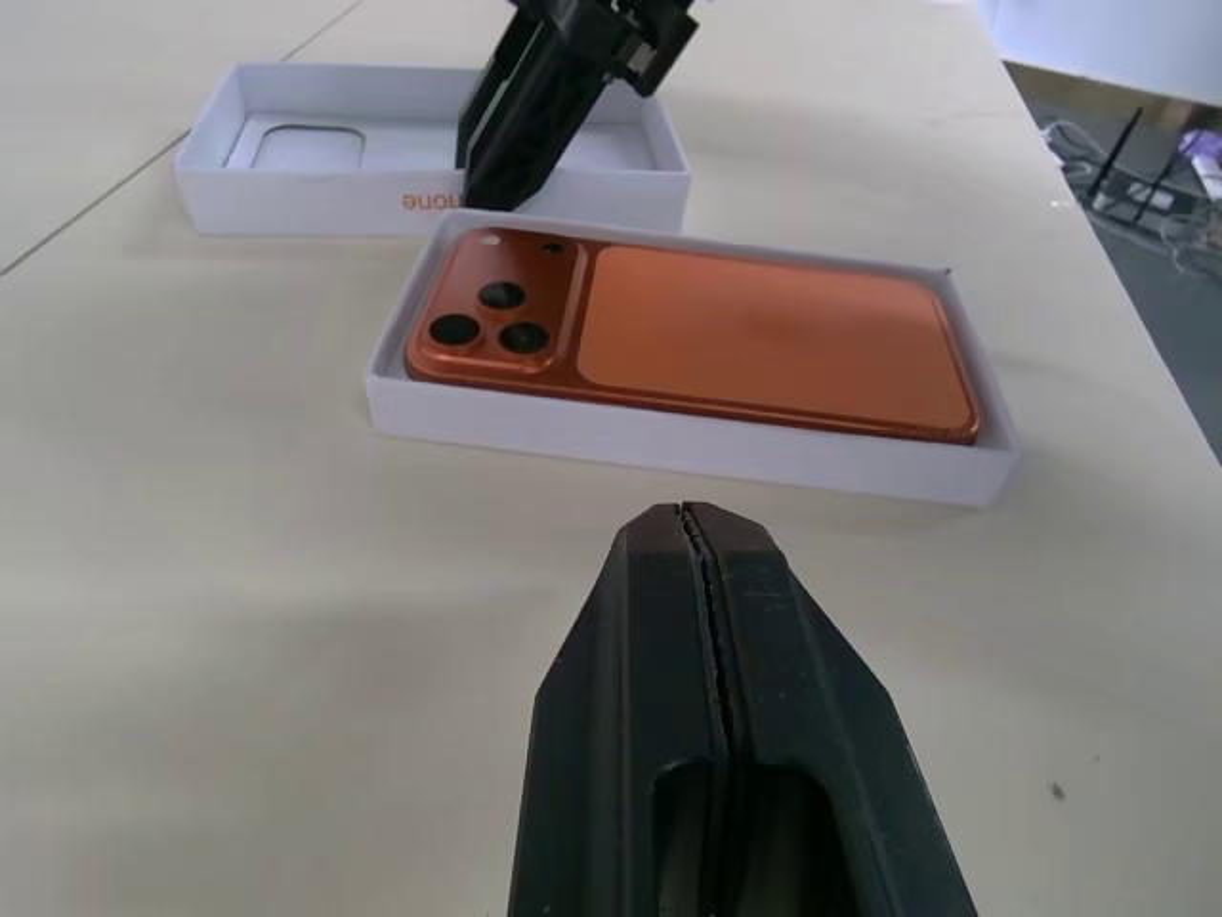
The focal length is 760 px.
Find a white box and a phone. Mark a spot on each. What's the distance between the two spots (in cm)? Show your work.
White box: at (940, 472), depth ≈ 18.1 cm
Phone: at (531, 314), depth ≈ 19.7 cm
Offset in the image plane ≈ 10.8 cm
Depth offset = 19.7 − 18.1 = 1.6 cm
Distance = √(offset in the image plane² + depth offset²) = √(10.8² + 1.6²) = 10.9 cm
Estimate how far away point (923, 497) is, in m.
0.186
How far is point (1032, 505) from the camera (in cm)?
18.9
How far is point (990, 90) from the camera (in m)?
0.392
